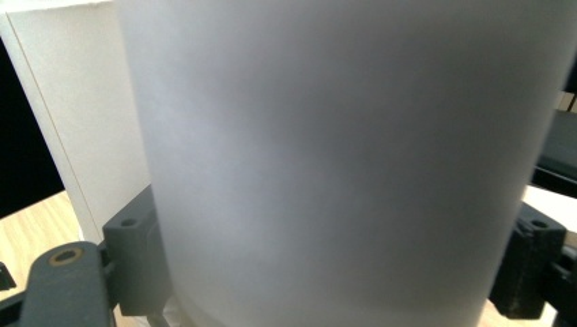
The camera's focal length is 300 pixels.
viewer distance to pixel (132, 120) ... 4.4 inches
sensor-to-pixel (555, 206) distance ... 12.7 inches
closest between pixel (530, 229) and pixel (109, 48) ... pixel (530, 229)
